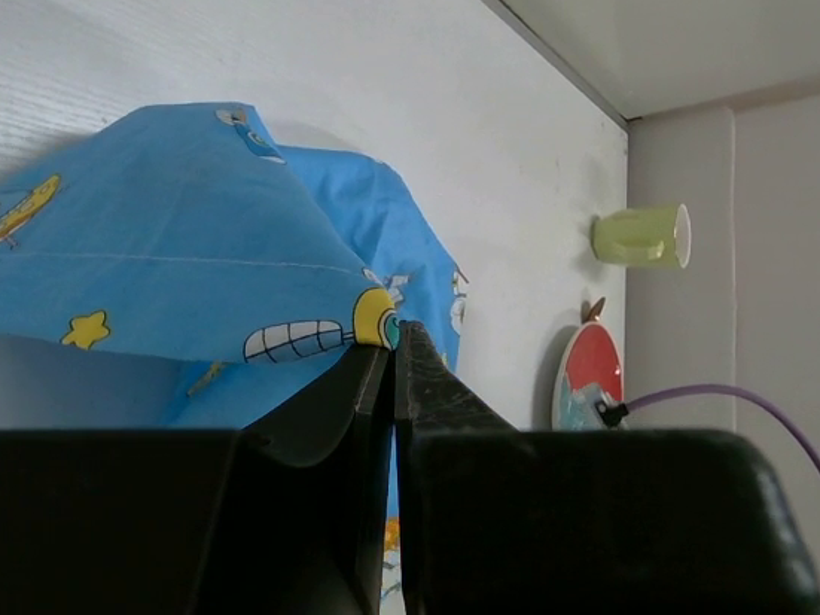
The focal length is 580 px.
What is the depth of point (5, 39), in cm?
25.3
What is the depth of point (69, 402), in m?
0.27
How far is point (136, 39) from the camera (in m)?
0.30
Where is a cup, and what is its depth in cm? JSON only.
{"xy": [636, 236], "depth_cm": 74.5}
